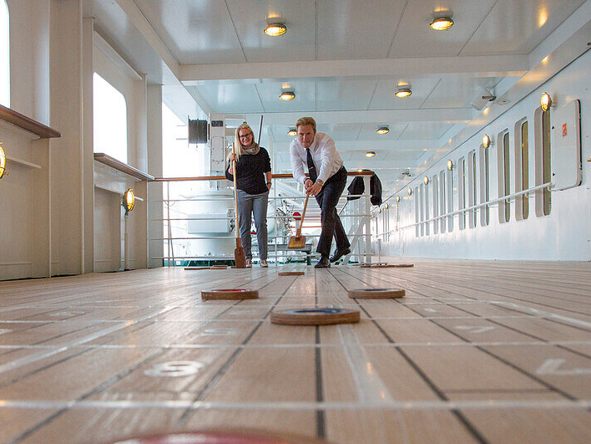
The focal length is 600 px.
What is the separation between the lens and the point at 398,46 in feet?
20.8

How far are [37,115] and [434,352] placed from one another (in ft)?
12.7

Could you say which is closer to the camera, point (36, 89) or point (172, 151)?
point (36, 89)

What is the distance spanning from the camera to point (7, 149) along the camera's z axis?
363cm

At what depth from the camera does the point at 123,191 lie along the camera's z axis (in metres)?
5.83

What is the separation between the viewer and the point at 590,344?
35.2 inches

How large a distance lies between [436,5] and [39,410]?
213 inches

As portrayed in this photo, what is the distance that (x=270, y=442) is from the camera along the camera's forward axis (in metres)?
0.34

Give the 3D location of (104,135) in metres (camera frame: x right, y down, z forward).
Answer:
(-1.81, -0.83, 5.55)

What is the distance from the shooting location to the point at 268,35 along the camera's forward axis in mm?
5848

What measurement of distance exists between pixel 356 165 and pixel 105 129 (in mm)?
8502

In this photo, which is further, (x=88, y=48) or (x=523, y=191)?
(x=523, y=191)

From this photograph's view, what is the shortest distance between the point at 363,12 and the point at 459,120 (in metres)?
4.40

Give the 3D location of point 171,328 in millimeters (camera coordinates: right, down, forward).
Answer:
(-238, 203, 1118)

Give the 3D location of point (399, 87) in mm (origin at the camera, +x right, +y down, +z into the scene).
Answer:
(1262, -1653, 7660)

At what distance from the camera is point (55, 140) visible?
4267mm

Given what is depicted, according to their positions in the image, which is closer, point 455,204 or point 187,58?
point 187,58

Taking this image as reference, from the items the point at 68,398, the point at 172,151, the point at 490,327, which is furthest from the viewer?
the point at 172,151

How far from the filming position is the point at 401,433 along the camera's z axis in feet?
1.48

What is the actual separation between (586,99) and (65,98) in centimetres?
483

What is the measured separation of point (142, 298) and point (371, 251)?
533 cm

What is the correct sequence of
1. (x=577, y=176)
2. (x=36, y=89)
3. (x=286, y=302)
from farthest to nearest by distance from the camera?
(x=577, y=176) > (x=36, y=89) > (x=286, y=302)

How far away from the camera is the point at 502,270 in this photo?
4120 millimetres
